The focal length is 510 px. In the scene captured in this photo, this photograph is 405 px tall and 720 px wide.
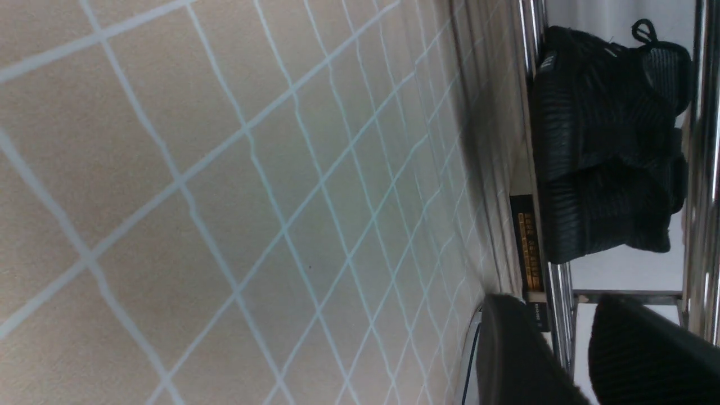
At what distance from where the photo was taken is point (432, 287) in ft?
1.289

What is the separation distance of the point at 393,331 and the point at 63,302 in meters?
0.221

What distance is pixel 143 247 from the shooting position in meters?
0.151

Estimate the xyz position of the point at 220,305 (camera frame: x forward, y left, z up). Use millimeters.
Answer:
(179, 50, -34)

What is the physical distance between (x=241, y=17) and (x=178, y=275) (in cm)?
10.0

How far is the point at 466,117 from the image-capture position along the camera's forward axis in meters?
0.502

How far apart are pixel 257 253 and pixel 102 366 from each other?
0.238 ft

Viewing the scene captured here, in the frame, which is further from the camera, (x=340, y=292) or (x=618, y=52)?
(x=618, y=52)

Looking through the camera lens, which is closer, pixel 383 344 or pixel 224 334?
pixel 224 334

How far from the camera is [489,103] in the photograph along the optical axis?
0.607m

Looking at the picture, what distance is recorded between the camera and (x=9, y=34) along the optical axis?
11.8 centimetres

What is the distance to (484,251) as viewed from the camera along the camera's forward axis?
0.554 m

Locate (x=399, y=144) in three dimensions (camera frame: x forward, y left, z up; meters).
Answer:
(0.339, -0.024, 0.043)

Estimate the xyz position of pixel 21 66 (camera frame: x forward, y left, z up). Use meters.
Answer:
(0.120, 0.081, 0.034)

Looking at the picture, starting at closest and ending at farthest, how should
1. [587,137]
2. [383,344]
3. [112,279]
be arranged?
[112,279], [383,344], [587,137]

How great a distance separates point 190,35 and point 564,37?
0.368 m

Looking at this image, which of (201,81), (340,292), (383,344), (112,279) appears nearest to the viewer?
(112,279)

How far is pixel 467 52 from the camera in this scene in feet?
1.696

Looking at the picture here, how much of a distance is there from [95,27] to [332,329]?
167 millimetres

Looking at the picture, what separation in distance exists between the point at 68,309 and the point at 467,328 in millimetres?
403

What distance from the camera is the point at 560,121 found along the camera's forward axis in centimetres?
38.9

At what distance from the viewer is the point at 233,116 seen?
0.620ft

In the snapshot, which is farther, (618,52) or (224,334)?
(618,52)
